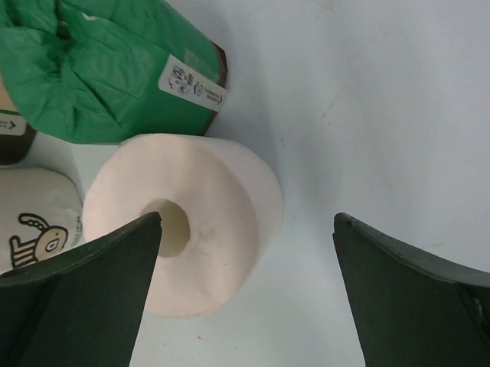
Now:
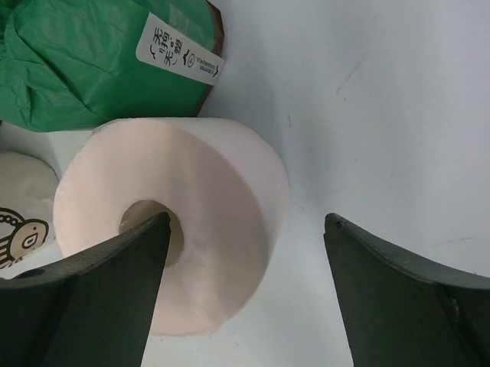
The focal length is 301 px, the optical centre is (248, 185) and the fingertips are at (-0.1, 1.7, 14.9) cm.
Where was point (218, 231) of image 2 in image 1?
[218, 225]
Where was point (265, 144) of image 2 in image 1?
[261, 162]
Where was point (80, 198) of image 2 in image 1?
[107, 198]
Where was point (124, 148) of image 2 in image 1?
[145, 157]
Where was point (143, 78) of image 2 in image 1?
[162, 103]
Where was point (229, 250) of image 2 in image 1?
[227, 241]
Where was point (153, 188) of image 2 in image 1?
[167, 190]
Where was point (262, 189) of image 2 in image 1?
[257, 193]
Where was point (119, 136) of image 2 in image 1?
[141, 147]
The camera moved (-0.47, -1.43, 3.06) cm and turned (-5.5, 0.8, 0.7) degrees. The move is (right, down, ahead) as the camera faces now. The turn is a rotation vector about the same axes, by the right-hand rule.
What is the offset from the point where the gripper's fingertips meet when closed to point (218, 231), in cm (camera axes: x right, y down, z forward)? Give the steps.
In image 1: (218, 225)
Lens distortion: small
With the camera's turn undone = (218, 225) rotated by (5.5, -0.8, -0.7) degrees = (214, 196)
Disparity in y = 196 - 231 = -35 px
Pixels from centre = 196 - 185 = 11 px
Depth = (focal length × move down - pixels from centre × move ahead) / disparity = (301 × (-1.43) - 11 × 3.06) / (-35) = (-430.43 - 33.66) / (-35) = -464.09 / (-35) = 13.3 cm
Right of the camera = (x - centre x) × depth / focal length = (218 - 248) × 13.3 / 301 = -1.3 cm
Down from the camera = (y - centre y) × depth / focal length = (231 - 185) × 13.3 / 301 = 2.0 cm
From the fingertips = (right, down, depth) - fingertips = (-1.3, 2.0, 13.3) - (-0.1, 1.7, 14.9) = (-1.2, 0.3, -1.6) cm
Between the fingers? maybe
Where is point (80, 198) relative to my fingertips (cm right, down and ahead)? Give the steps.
In image 1: (107, 198)
Lens distortion: small
With the camera's turn undone = (107, 198) rotated by (5.5, -0.8, -0.7) degrees = (102, 171)
Disparity in y = 171 - 198 = -27 px
Pixels from centre = 171 - 185 = -14 px
Depth = (focal length × move down - pixels from centre × move ahead) / disparity = (301 × (-1.43) - (-14) × 3.06) / (-27) = (-430.43 - (-42.84)) / (-27) = -387.59 / (-27) = 14.4 cm
Right of the camera = (x - centre x) × depth / focal length = (80 - 248) × 14.4 / 301 = -8.0 cm
Down from the camera = (y - centre y) × depth / focal length = (198 - 185) × 14.4 / 301 = 0.6 cm
From the fingertips = (right, down, depth) - fingertips = (-8.0, 0.6, 14.4) - (-0.1, 1.7, 14.9) = (-7.9, -1.1, -0.5) cm
Between the fingers? no
